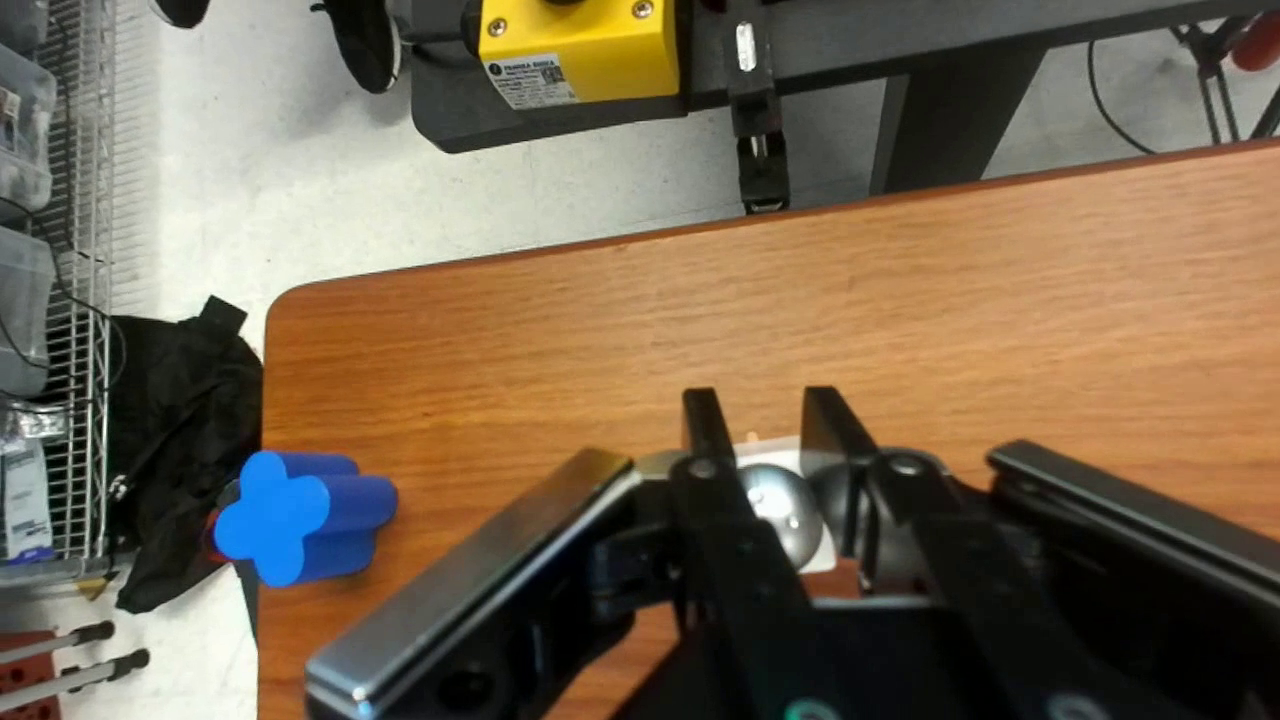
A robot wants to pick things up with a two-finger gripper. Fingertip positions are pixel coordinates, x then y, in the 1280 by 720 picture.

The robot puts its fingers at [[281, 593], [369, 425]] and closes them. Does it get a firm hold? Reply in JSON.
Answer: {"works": true}

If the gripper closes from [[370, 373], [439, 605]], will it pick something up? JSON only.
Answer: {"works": false, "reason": "slips"}

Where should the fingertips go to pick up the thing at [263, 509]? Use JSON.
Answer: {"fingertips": [[304, 400], [358, 632]]}

